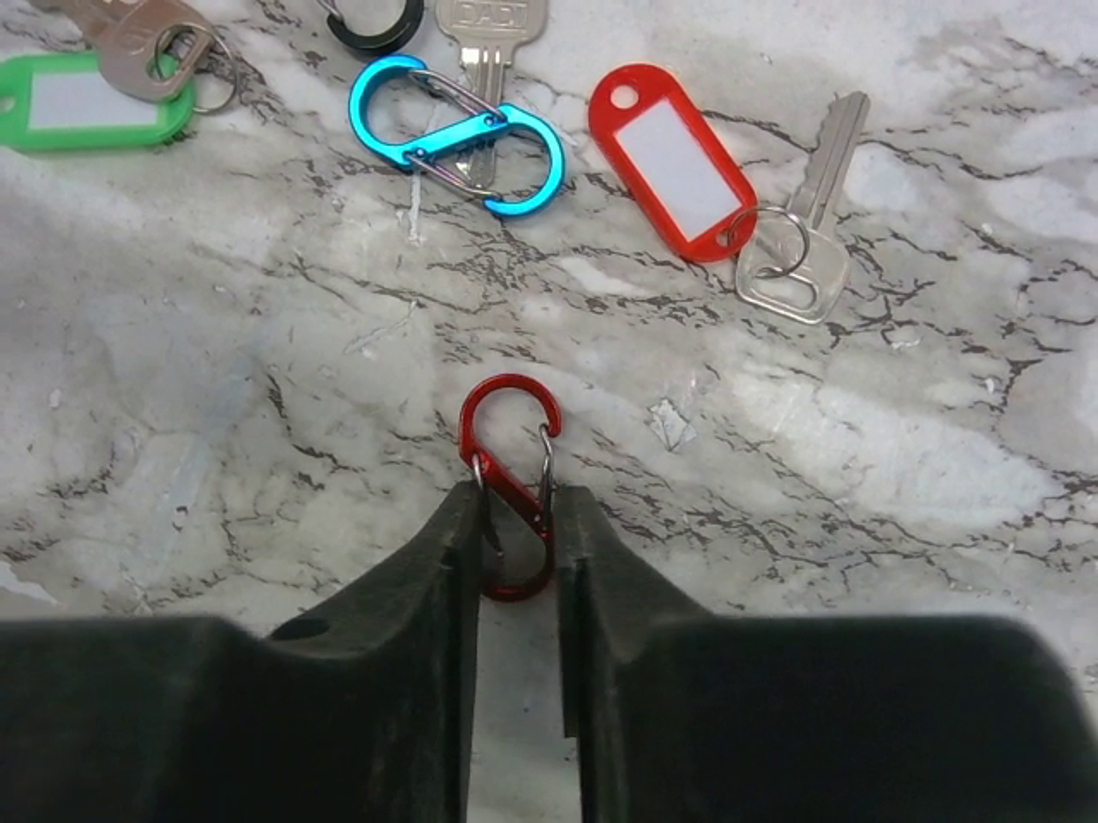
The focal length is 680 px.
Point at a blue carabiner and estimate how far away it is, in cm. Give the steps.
Pixel: (486, 124)
Opposite edges: (352, 86), (559, 186)
Size in pixels = √((559 − 352)² + (186 − 86)²) = 230 px
Actual size ≈ 5.2 cm
Depth = focal length × actual size ÷ size in pixels = 680 × 5.2 ÷ 230 = 15.4 cm
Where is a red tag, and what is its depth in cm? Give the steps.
Pixel: (654, 136)
Opposite edges: (610, 74), (736, 252)
Size in pixels = √((736 − 610)² + (252 − 74)²) = 218 px
Actual size ≈ 4.9 cm
Depth = focal length × actual size ÷ size in pixels = 680 × 4.9 ÷ 218 = 15.3 cm
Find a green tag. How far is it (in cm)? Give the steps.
Pixel: (59, 103)
Opposite edges: (95, 53), (98, 147)
Size in pixels = √((98 − 95)² + (147 − 53)²) = 94 px
Actual size ≈ 2.2 cm
Depth = focal length × actual size ÷ size in pixels = 680 × 2.2 ÷ 94 = 15.9 cm
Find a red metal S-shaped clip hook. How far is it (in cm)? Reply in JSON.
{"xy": [498, 479], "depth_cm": 15.2}
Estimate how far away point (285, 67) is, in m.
0.153
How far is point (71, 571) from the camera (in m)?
0.157
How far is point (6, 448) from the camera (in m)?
0.157
